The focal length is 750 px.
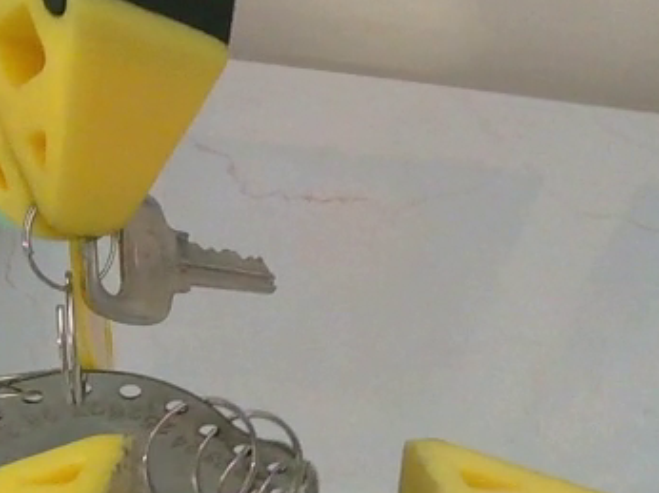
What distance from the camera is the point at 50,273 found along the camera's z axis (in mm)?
397

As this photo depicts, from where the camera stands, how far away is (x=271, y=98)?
1.942 feet

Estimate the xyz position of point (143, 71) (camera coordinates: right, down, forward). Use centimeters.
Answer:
(-2.9, -2.7, 11.2)

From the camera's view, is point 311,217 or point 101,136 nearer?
point 101,136

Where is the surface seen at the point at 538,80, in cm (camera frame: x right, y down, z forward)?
(20.5, -16.5, 75.3)

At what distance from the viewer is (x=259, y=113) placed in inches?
22.67

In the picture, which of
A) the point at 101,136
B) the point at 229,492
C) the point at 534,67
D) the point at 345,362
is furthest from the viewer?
the point at 534,67

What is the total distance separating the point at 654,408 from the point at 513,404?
7.9 cm

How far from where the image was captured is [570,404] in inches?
15.81

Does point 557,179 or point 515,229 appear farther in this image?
point 557,179

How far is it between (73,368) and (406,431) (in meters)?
0.263

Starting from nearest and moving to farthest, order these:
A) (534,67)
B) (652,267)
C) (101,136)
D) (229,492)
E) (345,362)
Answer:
(101,136)
(229,492)
(345,362)
(652,267)
(534,67)

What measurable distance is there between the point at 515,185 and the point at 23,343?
0.364 m

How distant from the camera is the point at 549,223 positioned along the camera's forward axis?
0.530 metres

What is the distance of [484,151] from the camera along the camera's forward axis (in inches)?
23.39

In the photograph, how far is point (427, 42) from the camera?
71.6 cm

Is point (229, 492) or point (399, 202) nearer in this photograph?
point (229, 492)

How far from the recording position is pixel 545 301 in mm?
464

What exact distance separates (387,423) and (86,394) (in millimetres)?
258

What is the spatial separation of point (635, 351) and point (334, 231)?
0.186m

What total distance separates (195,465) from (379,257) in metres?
0.336

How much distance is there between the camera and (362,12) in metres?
0.690

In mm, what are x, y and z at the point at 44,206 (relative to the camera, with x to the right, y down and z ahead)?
(-44, -6, 113)
